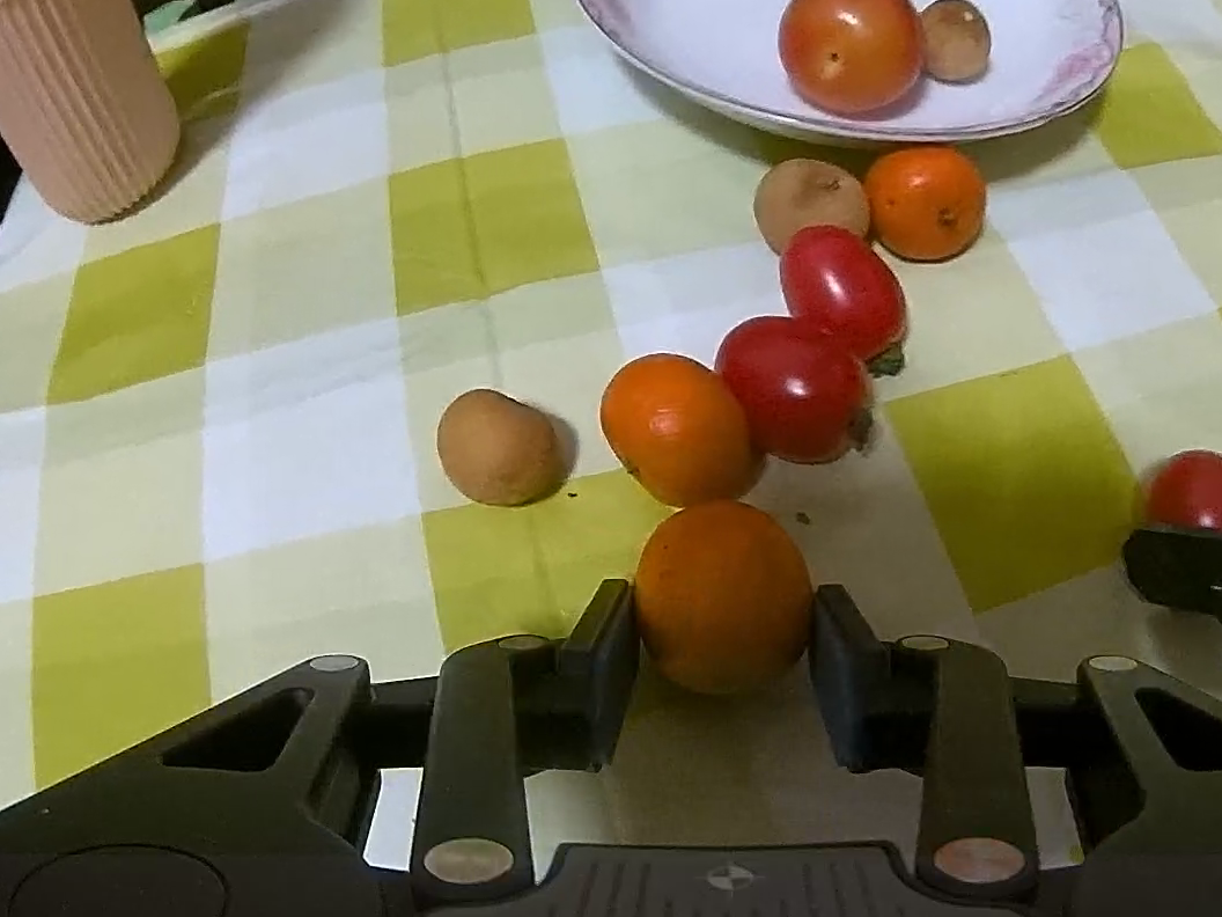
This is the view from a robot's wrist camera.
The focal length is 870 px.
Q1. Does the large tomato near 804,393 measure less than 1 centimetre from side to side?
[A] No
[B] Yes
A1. A

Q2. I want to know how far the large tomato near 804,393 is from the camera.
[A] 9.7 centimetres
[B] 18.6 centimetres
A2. B

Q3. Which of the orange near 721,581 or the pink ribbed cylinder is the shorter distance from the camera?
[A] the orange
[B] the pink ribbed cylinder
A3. A

